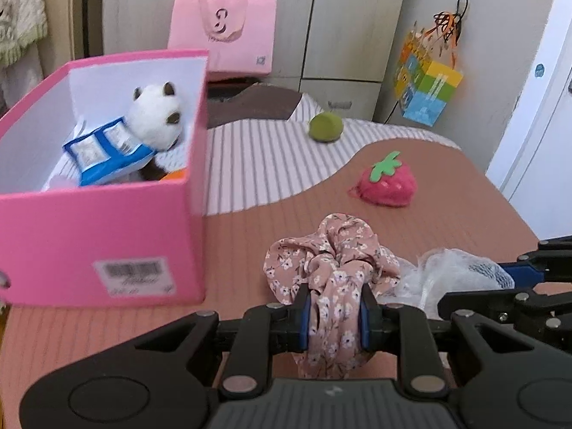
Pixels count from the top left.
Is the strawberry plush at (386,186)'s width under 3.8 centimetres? Nope
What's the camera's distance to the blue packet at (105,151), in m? Approximately 0.246 metres
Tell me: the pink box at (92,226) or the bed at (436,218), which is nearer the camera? The pink box
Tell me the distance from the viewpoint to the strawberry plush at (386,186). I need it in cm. Approximately 32.8 centimetres
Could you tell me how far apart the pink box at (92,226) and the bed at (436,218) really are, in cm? Approximately 32.0 centimetres
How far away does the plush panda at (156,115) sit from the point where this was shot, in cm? Approximately 29.8 centimetres
